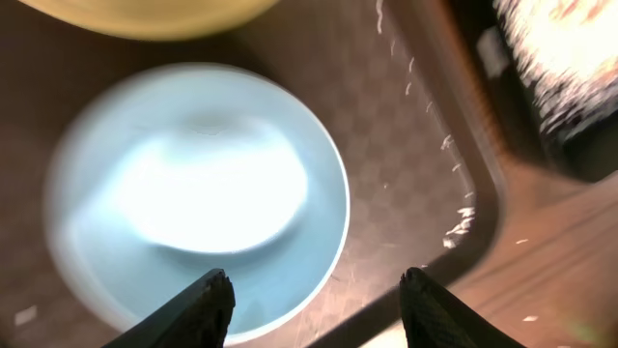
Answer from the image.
If the yellow plate located at [147, 19] is the target, which direction of camera turn would correct the aim, right or left? Left.
Which way should the camera pan to push the yellow plate located at [147, 19] further from the centre of the view, left or right? Right.
